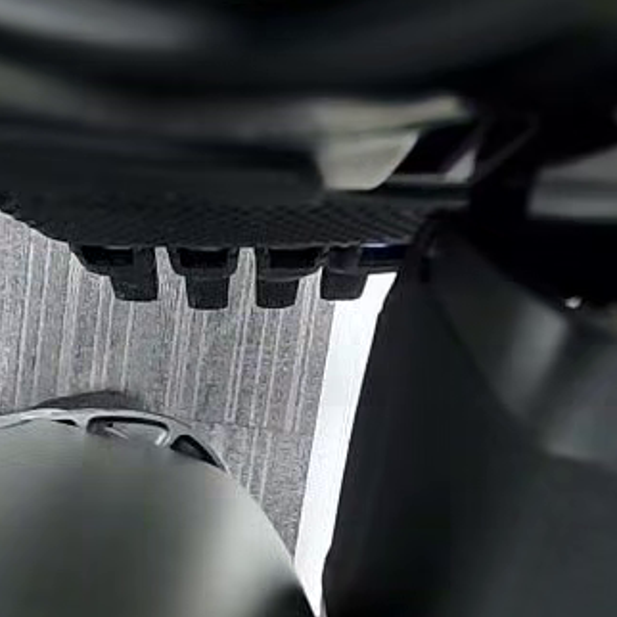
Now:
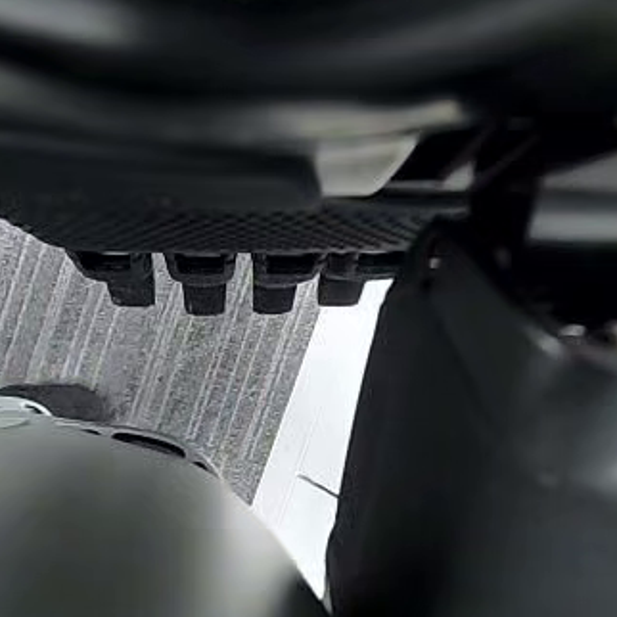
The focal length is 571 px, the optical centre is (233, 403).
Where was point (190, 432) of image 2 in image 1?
[228, 414]
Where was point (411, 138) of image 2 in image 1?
on the gripper
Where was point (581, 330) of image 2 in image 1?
on the gripper
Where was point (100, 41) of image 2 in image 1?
on the gripper
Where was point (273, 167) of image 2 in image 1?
on the gripper
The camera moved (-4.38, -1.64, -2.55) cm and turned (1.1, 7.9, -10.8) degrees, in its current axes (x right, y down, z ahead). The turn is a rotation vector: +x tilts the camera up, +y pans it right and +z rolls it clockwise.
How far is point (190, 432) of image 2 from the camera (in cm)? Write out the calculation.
Same point in image 1: (228, 414)
Lens distortion: small
Corrected for the turn = (228, 414) rotated by (-1.1, -7.9, 10.8) degrees = (146, 416)
Parallax in x = 146 - 190 = -44 px
Pixels from centre = 146 - 233 = -87 px
Depth = (focal length * move right - pixels from centre * move ahead) / parallax = (571 * (-4.38) - (-87) * (-2.55)) / (-44) = (-2500.98 - 221.85) / (-44) = -2722.83 / (-44) = 61.9 cm
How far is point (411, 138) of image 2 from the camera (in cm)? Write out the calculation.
Same point in image 1: it moves with the camera, so can't triangulate
Estimated depth ~ 5.3 cm
